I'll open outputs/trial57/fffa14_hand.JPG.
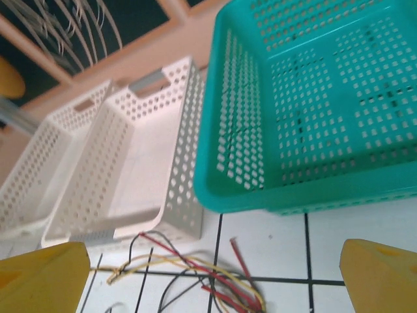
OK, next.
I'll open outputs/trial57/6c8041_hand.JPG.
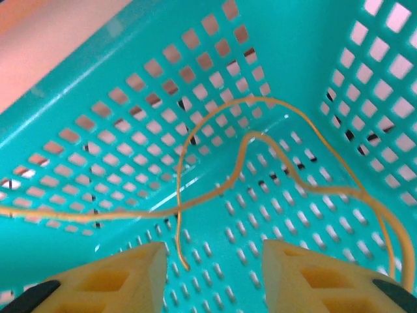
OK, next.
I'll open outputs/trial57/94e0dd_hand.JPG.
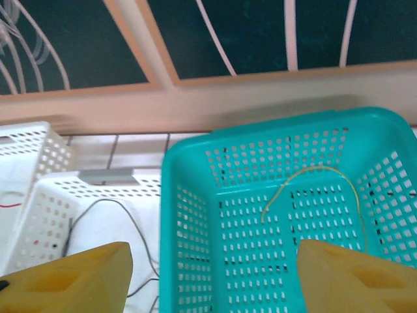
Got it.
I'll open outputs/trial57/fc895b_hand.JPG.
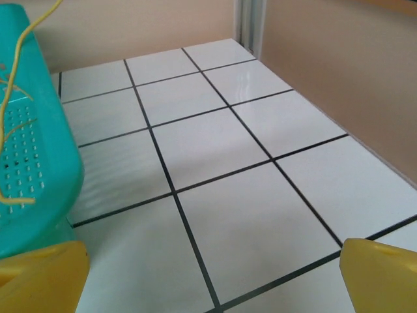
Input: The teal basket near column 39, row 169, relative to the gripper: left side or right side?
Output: left
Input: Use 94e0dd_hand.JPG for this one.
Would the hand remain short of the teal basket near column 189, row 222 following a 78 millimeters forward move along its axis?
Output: yes
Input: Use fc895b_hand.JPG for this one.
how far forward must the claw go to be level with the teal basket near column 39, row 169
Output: 150 millimeters
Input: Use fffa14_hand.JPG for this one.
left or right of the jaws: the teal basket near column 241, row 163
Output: right
